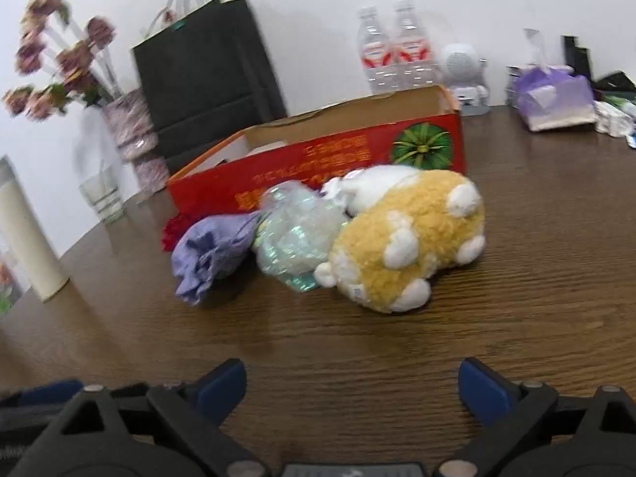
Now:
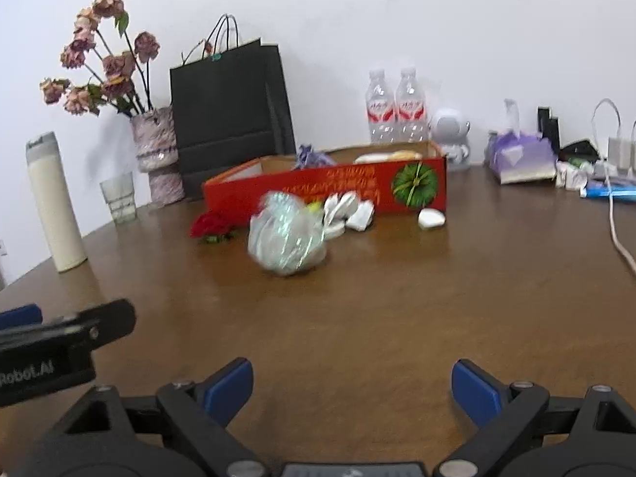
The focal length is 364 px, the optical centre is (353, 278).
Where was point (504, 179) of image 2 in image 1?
[535, 126]
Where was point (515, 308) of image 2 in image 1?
[571, 377]
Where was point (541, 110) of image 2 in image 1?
[566, 39]
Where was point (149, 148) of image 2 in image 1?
[126, 137]
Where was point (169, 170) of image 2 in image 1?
[152, 155]
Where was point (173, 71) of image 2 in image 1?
[135, 50]
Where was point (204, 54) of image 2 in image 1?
[166, 24]
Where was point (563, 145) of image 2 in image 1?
[596, 79]
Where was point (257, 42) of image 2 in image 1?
[217, 0]
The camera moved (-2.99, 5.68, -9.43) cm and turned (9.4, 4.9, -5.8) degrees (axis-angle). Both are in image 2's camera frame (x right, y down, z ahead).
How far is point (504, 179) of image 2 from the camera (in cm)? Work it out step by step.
Same point in image 1: (535, 126)
Lens distortion: too large to triangulate
Depth ~ 54.8 cm
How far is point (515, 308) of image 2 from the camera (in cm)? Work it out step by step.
Same point in image 1: (571, 377)
Lens distortion: too large to triangulate
Depth ~ 23.3 cm
